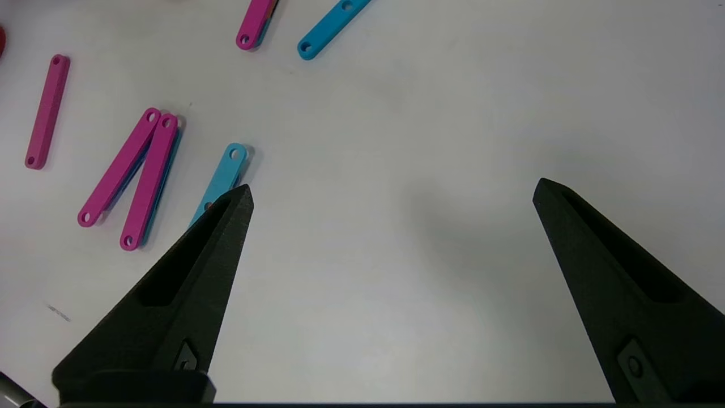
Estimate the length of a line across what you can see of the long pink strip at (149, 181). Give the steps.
Physical span ≈ 12.8 cm
Endpoints: (128, 250), (171, 114)
Span in pixels = √((171 − 128)² + (250 − 114)²) = 143 px
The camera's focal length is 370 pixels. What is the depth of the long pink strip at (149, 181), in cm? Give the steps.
Depth = focal length × physical span / span in pixels = 370 × 12.8 / 143 = 33.1 cm
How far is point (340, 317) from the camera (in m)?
0.277
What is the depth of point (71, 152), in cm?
37.7
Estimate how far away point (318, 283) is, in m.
0.286
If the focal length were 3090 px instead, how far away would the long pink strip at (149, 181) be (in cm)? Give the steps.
Depth = focal length × physical span / span in pixels = 3090 × 12.8 / 143 = 276.6 cm
